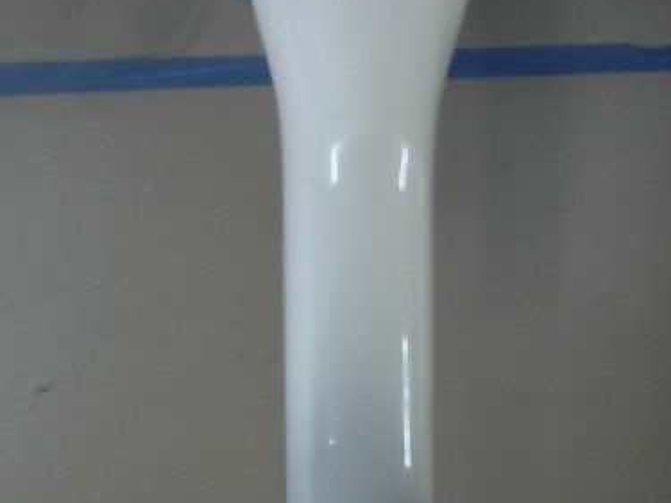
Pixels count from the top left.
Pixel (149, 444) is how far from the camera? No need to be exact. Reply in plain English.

I'd say 31 cm.

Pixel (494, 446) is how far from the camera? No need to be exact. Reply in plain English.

I'd say 34 cm.

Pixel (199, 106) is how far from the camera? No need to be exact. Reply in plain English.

I'd say 27 cm.

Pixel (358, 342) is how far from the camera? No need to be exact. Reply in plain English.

I'd say 13 cm.

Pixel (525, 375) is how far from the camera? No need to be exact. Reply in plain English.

I'd say 33 cm.

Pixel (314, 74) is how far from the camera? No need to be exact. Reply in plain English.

I'd say 12 cm.

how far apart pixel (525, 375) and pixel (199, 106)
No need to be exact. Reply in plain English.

That's roughly 16 cm.

